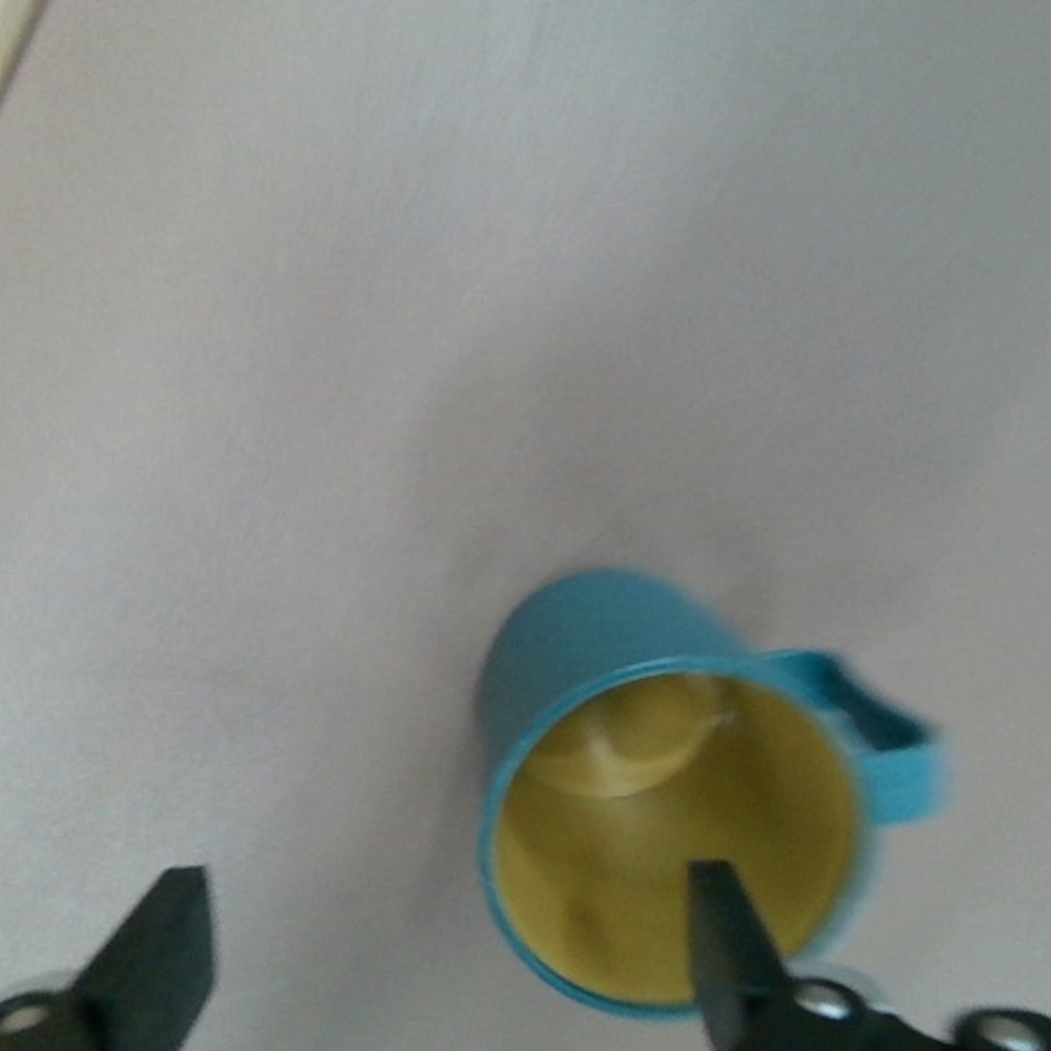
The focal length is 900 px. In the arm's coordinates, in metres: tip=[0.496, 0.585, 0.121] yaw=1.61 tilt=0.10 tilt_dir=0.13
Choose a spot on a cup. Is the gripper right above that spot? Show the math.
Cup: at (653, 746)
Going straight down, the gripper lands at: (465, 680)
Error right in the picture ≈ 0.056 m
Error up in the picture ≈ -0.018 m
Picture right, in the arm's axes = (cos(yaw), sin(yaw)) = (cos(1.61), sin(1.61)) = (-0.039, 0.999)
Picture up, in the arm's axes = (-sin(yaw), cos(yaw)) = (-0.999, -0.039)
Move = error right × picture right + error up × picture up = 0.056 × (-0.039, 0.999) + (-0.018) × (-0.999, -0.039) = (0.016, 0.057) m
Goal = tip + move = (0.496, 0.585) + (0.016, 0.057) = (0.512, 0.642) m
Distance to move = √(0.016² + 0.057²) = 0.059 m
Lined up (within 0.02 m)? 0.059 ≥ 0.02, so no
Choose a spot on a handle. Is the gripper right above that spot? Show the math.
Handle: at (901, 753)
Going straight down, the gripper lands at: (465, 680)
Error right in the picture ≈ 0.111 m
Error up in the picture ≈ -0.003 m
Picture right, in the arm's axes = (cos(yaw), sin(yaw)) = (cos(1.61), sin(1.61)) = (-0.039, 0.999)
Picture up, in the arm's axes = (-sin(yaw), cos(yaw)) = (-0.999, -0.039)
Move = error right × picture right + error up × picture up = 0.111 × (-0.039, 0.999) + (-0.003) × (-0.999, -0.039) = (-0.001, 0.111) m
Goal = tip + move = (0.496, 0.585) + (-0.001, 0.111) = (0.495, 0.696) m
Distance to move = √((-0.001)² + 0.111²) = 0.111 m
Lined up (within 0.02 m)? 0.111 ≥ 0.02, so no
